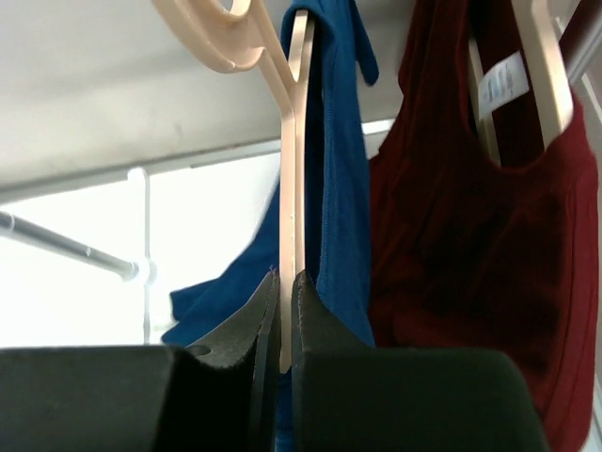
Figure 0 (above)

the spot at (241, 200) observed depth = 25 in
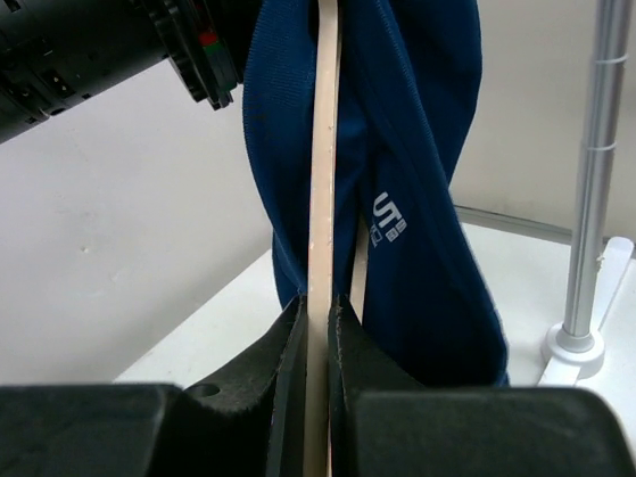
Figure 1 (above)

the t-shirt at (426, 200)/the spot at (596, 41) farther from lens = the spot at (596, 41)
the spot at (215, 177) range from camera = 30 in
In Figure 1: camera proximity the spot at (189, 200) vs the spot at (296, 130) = the spot at (296, 130)
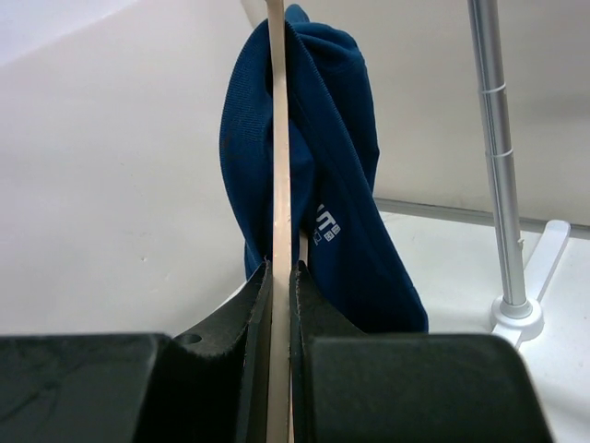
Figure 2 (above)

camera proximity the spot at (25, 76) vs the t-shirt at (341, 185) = the t-shirt at (341, 185)
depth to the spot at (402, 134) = 28 in
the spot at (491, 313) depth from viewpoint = 19 in
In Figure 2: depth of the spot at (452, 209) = 28 in
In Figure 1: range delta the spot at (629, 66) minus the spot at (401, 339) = 11 in
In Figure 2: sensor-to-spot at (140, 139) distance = 27 in
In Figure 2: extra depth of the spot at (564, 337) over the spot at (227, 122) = 10 in
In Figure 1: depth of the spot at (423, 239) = 7 in
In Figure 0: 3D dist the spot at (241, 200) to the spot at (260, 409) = 23 in
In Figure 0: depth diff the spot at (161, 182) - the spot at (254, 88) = 4 in
